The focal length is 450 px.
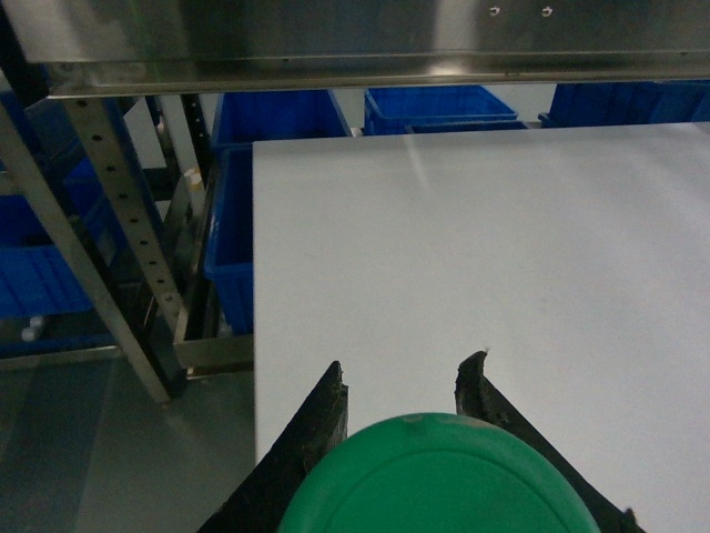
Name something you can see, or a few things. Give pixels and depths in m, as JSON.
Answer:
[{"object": "white table", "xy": [499, 243], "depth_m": 0.418}, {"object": "green button", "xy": [438, 483], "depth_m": 0.062}]

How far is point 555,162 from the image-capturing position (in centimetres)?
51.7

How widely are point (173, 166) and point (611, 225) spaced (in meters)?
0.945

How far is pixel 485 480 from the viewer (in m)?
0.063

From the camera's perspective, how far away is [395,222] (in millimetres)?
431

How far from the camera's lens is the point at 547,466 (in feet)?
0.211

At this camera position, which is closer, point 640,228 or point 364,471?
point 364,471

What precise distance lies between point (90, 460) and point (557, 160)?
104.1 cm

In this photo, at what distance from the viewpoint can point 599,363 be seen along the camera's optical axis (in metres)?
0.332

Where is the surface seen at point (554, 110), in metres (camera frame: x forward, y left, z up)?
(1.065, -0.464, 0.394)

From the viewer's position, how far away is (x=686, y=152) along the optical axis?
0.548 meters

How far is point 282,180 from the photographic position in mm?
466

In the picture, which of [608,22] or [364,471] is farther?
[608,22]

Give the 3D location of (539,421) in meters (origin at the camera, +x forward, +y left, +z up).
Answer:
(0.299, -0.120, -0.098)

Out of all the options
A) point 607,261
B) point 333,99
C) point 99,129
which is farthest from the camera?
point 333,99

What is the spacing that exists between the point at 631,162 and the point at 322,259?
0.398m

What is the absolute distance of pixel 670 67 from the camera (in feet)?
1.608

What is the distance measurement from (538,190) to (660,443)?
0.898 ft
